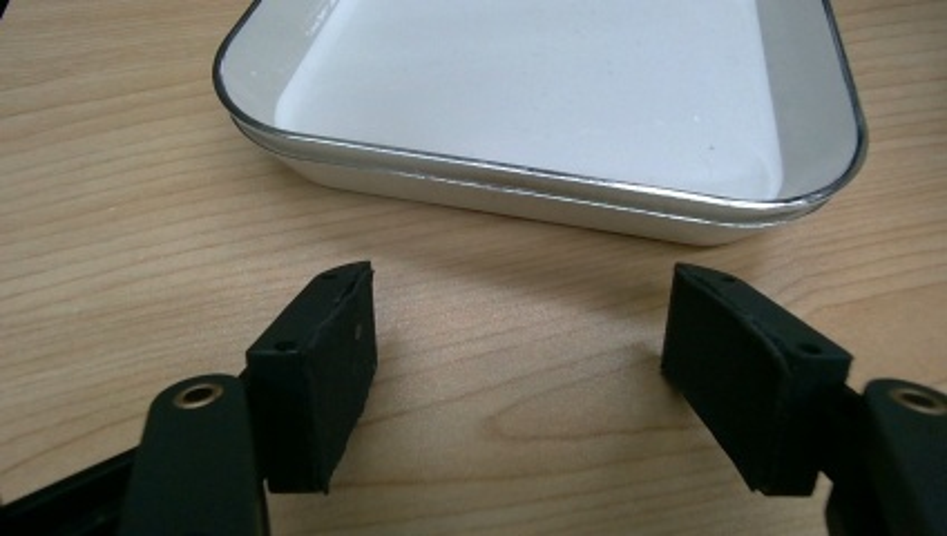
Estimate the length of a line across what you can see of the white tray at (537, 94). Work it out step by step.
True size ≈ 14.4 cm
Edges: (235, 122), (863, 122)
Size in the image = 863 - 235 = 628 px
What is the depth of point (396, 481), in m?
0.101
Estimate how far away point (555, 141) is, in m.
0.140
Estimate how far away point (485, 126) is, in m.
0.143
